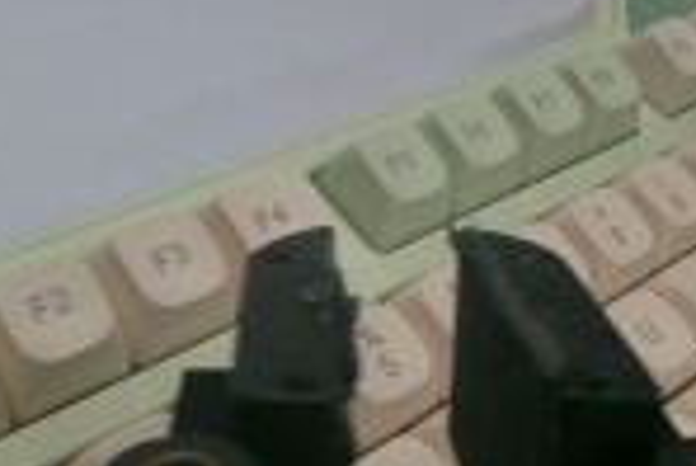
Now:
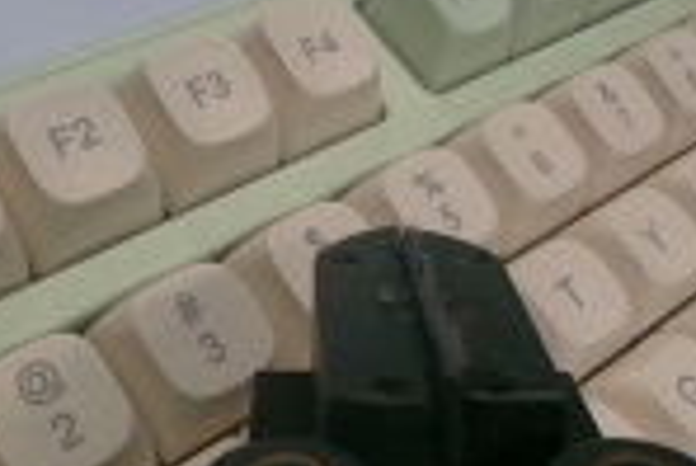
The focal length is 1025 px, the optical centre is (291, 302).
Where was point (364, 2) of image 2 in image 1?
[316, 175]
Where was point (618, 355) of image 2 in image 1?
out of view
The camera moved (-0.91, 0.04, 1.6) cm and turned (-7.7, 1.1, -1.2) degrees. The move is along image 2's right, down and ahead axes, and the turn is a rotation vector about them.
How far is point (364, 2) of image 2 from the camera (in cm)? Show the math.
In image 1: (316, 175)
Lens distortion: small
Corrected for the turn = (316, 175) rotated by (7.7, -1.1, 1.2) degrees = (301, 32)
Parallax in x = 301 − 364 = -63 px
Pixels from centre = 301 − 291 = 10 px
Depth = (focal length × move right − pixels from centre × move ahead) ÷ parallax = (1025 × (-0.91) − 10 × 1.6) ÷ (-63) = (-932.75 − 16) ÷ (-63) = -948.75 ÷ (-63) = 15.1 cm
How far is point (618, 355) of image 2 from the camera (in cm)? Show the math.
In image 1: out of view, so can't triangulate
Depth by eye ≈ 13.7 cm
